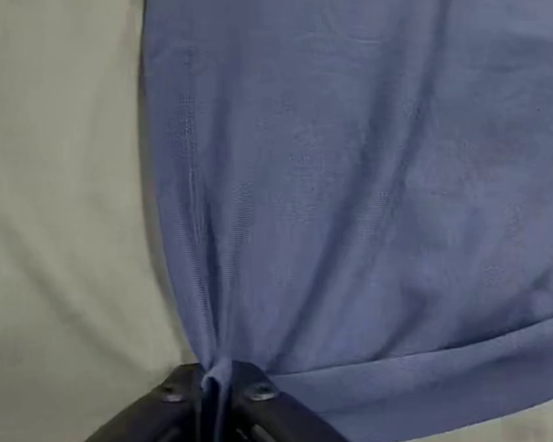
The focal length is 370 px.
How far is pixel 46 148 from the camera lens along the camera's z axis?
120mm

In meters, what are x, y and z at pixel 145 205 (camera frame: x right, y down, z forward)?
(-0.048, -0.006, 0.132)

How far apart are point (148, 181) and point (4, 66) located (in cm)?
9.0

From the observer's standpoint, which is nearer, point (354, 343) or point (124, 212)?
point (124, 212)

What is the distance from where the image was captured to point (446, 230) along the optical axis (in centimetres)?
18.4

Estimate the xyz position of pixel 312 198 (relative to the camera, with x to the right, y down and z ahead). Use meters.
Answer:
(0.017, -0.010, 0.170)

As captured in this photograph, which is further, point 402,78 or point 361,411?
point 402,78

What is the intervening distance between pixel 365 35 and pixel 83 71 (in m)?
0.158

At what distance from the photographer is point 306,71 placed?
0.612ft

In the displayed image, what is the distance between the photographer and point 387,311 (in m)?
0.172

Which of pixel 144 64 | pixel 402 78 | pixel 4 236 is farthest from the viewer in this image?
pixel 402 78

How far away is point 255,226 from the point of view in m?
0.160

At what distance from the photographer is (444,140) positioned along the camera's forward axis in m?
0.195

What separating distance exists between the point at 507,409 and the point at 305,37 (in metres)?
0.243

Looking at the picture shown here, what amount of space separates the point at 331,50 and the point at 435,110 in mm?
68

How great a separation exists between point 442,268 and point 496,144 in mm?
90

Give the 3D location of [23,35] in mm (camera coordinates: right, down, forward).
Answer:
(-117, -89, 135)

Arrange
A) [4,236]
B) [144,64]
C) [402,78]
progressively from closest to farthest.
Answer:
[4,236], [144,64], [402,78]

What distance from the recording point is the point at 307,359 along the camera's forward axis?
0.525 ft

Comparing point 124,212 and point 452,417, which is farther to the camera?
point 452,417

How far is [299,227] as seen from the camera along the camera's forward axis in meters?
0.166

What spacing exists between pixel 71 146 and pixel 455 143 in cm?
19.3

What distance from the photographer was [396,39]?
20.5 cm
